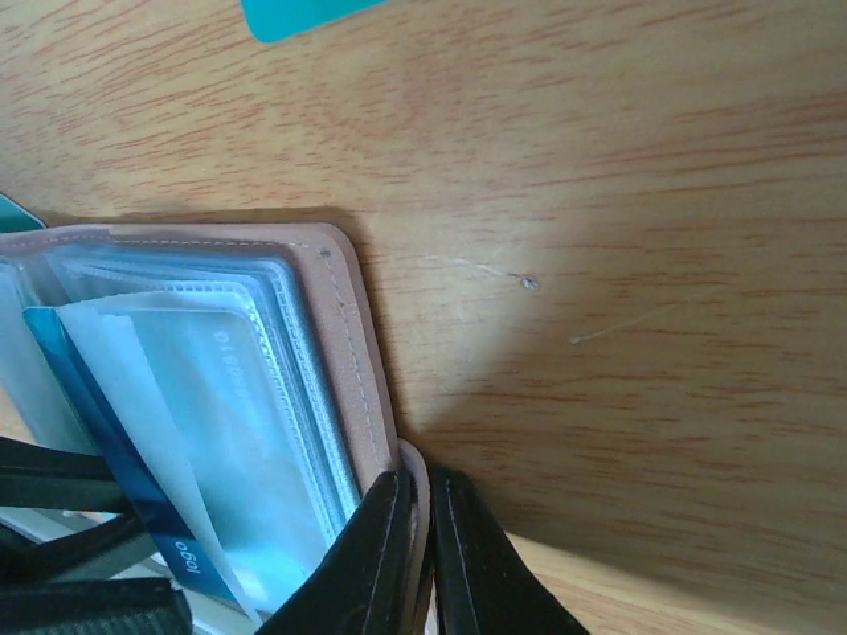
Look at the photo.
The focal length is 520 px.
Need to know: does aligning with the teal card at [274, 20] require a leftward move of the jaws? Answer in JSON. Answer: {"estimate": true}
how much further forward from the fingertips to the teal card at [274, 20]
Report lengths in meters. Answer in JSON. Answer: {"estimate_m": 0.006}
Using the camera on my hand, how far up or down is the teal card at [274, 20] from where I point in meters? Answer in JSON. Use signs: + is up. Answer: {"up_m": 0.077}
